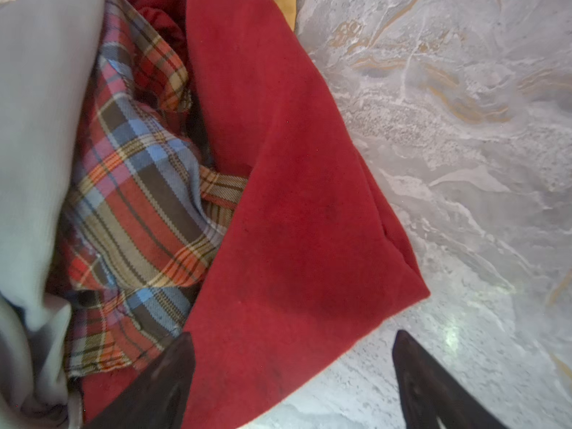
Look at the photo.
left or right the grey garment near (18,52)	Left
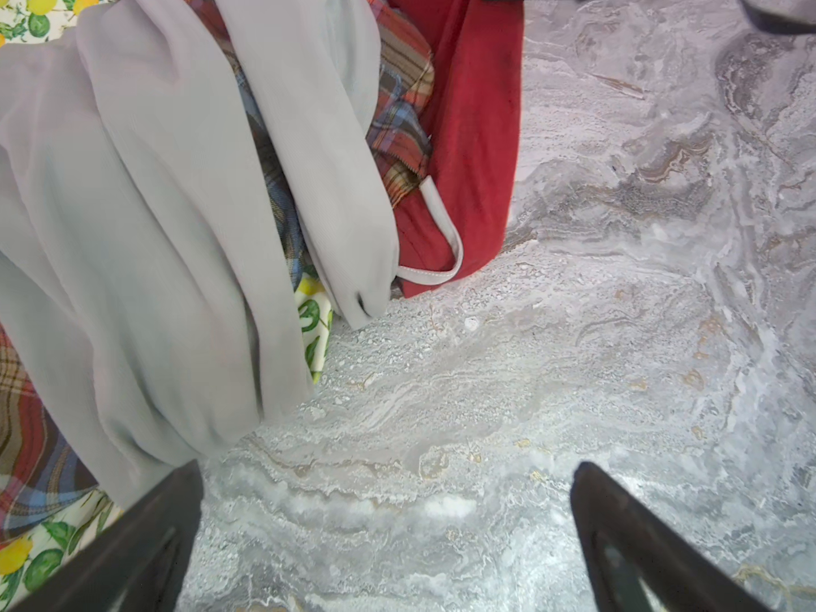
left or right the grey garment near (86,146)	Left
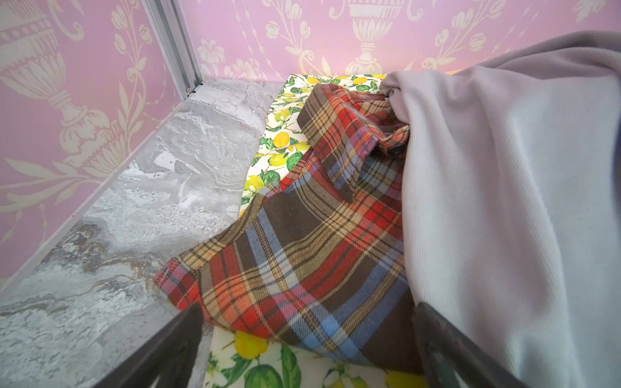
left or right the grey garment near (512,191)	Right
